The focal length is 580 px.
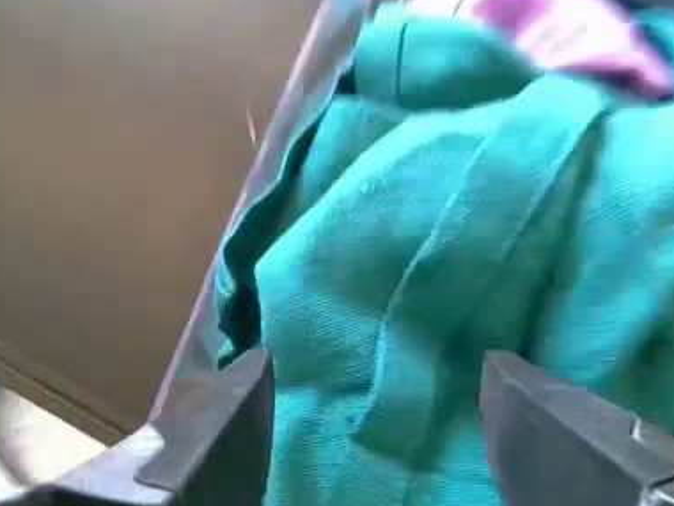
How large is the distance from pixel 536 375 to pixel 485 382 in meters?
0.013

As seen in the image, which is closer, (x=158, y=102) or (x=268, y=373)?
(x=268, y=373)

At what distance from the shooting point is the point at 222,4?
0.231m

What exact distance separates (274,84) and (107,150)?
78 millimetres

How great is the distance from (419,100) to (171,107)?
0.432 feet

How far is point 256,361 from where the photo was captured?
0.096m

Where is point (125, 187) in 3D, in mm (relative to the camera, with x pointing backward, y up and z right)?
(-248, 28, -92)

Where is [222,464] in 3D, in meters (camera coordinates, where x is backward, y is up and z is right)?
(-0.070, -0.026, -0.014)

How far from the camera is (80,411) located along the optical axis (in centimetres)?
26.7

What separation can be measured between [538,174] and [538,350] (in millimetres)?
36

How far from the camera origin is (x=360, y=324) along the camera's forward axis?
0.393 ft

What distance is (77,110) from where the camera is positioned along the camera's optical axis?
245 millimetres

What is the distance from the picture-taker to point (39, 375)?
0.267 metres

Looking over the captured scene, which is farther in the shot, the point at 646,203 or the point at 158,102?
the point at 158,102

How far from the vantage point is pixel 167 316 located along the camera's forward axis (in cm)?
25.5

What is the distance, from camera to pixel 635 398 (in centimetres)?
11.9

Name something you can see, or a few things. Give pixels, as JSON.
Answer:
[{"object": "teal cloth", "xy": [529, 235]}]
